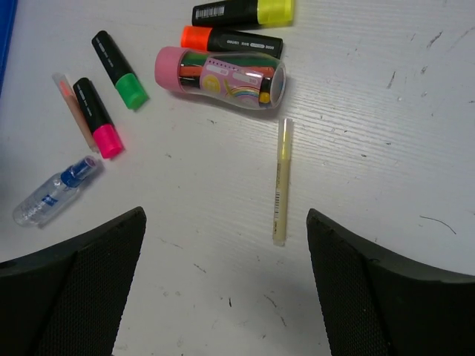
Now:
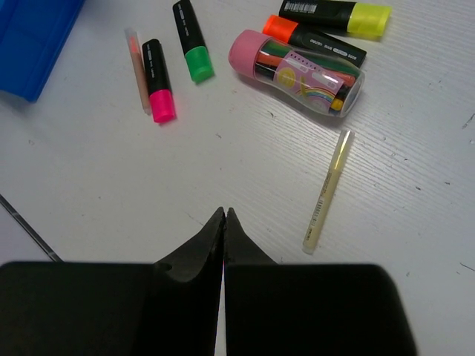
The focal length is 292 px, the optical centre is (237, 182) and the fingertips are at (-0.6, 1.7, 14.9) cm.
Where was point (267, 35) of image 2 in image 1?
[184, 47]
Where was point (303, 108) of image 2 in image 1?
[238, 108]
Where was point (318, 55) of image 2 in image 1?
[235, 55]
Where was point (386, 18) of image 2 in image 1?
[290, 2]
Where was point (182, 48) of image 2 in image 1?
[111, 80]
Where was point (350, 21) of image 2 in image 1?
[259, 13]
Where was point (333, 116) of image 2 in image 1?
[266, 108]
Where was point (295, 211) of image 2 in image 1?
[258, 208]
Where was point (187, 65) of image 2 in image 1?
[120, 95]
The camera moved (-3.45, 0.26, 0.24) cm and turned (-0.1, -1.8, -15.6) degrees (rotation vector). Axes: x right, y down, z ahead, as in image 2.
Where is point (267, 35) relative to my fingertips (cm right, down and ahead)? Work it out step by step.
Same point in image 1: (184, 47)
Lens distortion: small
With the camera's turn undone = (184, 47) rotated by (0.1, 1.8, 15.6) degrees = (231, 39)
Disparity in x = 231 - 267 = -36 px
Pixels from centre = 231 - 237 = -6 px
Depth = (focal length * move right - pixels from centre * move ahead) / disparity = (292 * (-3.45) - (-6) * 0.24) / (-36) = (-1007.4 - (-1.44)) / (-36) = -1005.96 / (-36) = 27.9 cm
Right of the camera ≈ 2.9 cm
Down from the camera ≈ -14.2 cm
Offset = (right, down, depth) - fingertips = (2.9, -14.2, 27.9) - (-0.6, 1.7, 14.9) = (3.5, -15.9, 13.0) cm
Would closing now pinch that exact spot? no
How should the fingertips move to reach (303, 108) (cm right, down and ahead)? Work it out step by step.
Same point in image 1: (238, 108)
Lens distortion: small
With the camera's turn undone = (238, 108) rotated by (0.1, 1.8, 15.6) degrees = (267, 112)
Disparity in x = 267 - 303 = -36 px
Pixels from centre = 267 - 237 = 30 px
Depth = (focal length * move right - pixels from centre * move ahead) / disparity = (292 * (-3.45) - 30 * 0.24) / (-36) = (-1007.4 - 7.2) / (-36) = -1014.6 / (-36) = 28.2 cm
Right of the camera = (x - centre x) * depth / focal length = (303 - 237) * 28.2 / 292 = 6.4 cm
Down from the camera = (y - centre y) * depth / focal length = (108 - 182) * 28.2 / 292 = -7.1 cm
Offset = (right, down, depth) - fingertips = (6.4, -7.1, 28.2) - (-0.6, 1.7, 14.9) = (7.0, -8.8, 13.3) cm
Would closing now pinch that exact spot? no
